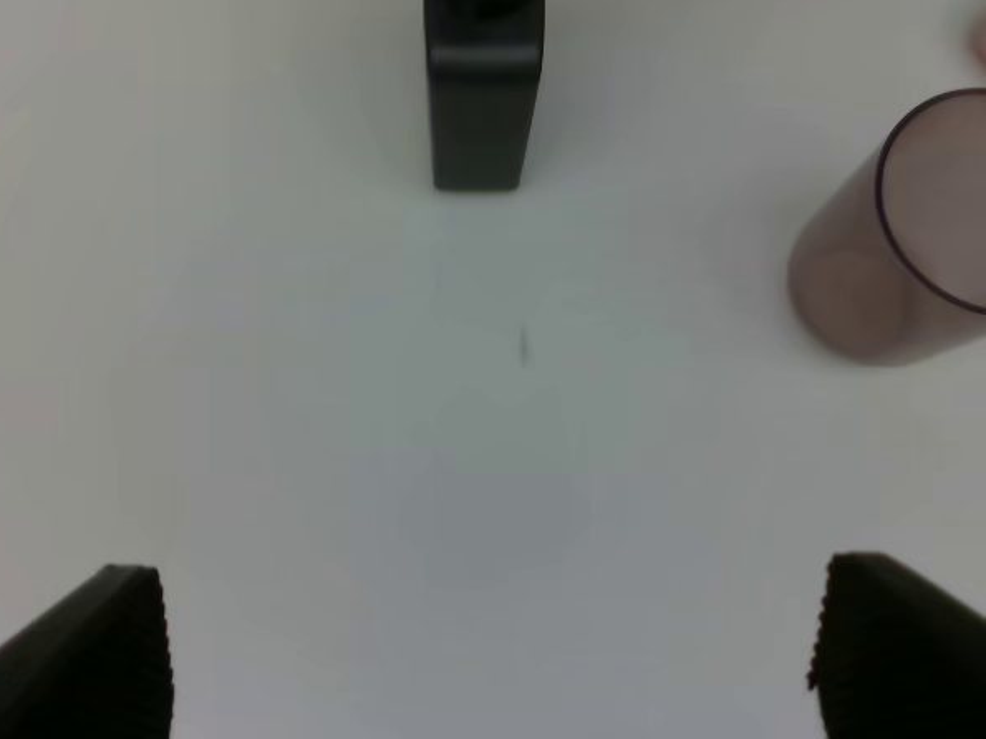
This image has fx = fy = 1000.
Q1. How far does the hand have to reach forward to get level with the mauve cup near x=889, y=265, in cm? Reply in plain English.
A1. Approximately 17.3 cm.

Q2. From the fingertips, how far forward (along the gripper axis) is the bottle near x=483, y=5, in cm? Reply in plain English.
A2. About 19.5 cm.

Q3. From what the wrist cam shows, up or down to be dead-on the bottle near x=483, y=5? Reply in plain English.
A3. Move the hand up.

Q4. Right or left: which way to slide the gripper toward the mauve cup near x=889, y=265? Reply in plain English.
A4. Right, that's it.

